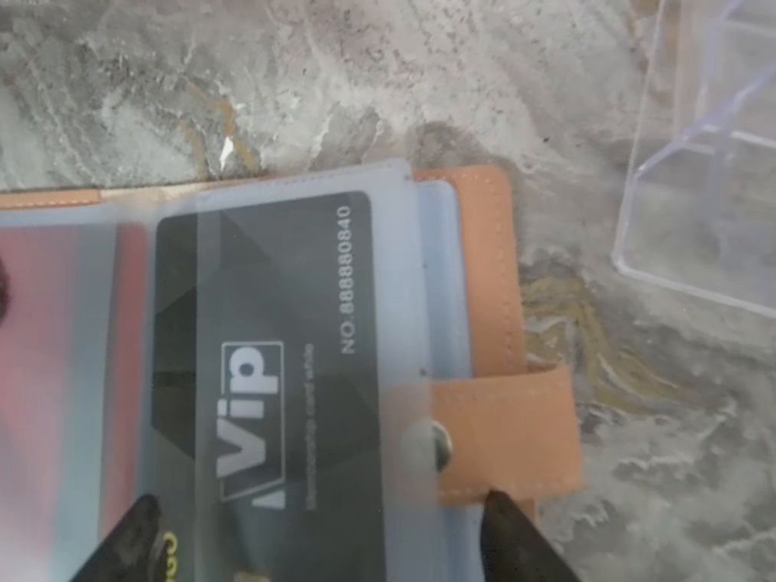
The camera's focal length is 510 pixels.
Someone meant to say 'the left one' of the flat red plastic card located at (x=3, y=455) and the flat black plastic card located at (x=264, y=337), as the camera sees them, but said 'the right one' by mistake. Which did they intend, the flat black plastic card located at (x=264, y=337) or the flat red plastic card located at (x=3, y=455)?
The flat red plastic card
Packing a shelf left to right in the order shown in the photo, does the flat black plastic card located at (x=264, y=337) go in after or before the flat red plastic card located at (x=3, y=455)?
After
